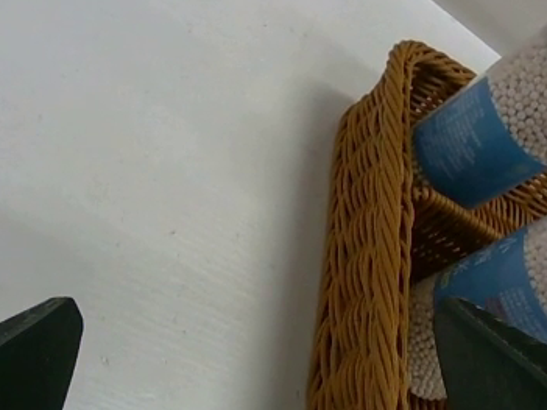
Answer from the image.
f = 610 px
Between the spot at pixel 299,240 and the spot at pixel 72,198, the more distant from the lens is the spot at pixel 299,240.
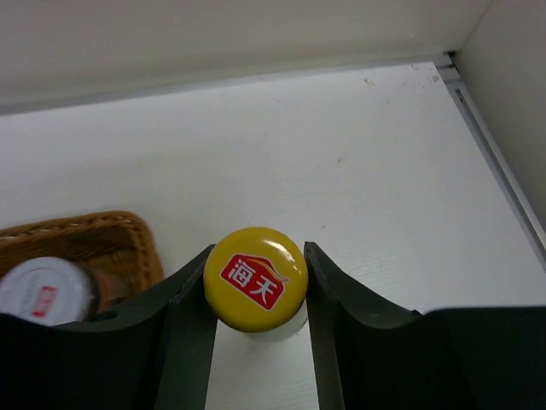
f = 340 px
Between the spot at pixel 88,35 and the spot at pixel 46,225, the more distant from the lens is the spot at pixel 88,35.
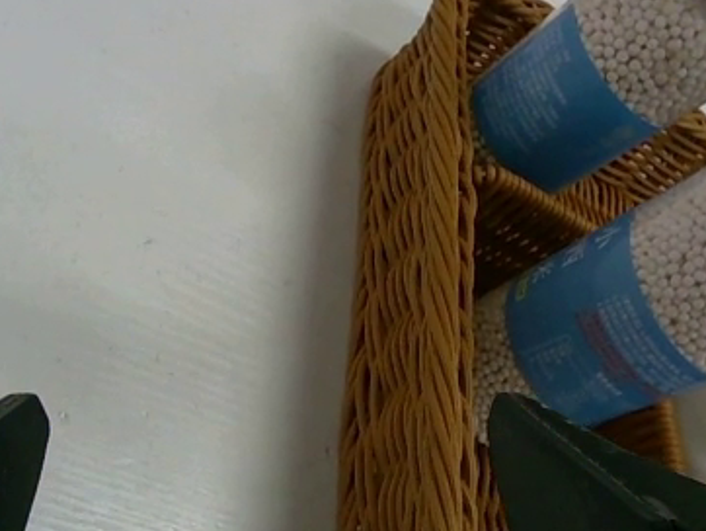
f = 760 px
Between the spot at pixel 584,229 and the spot at pixel 176,305, the more distant from the lens is the spot at pixel 584,229.
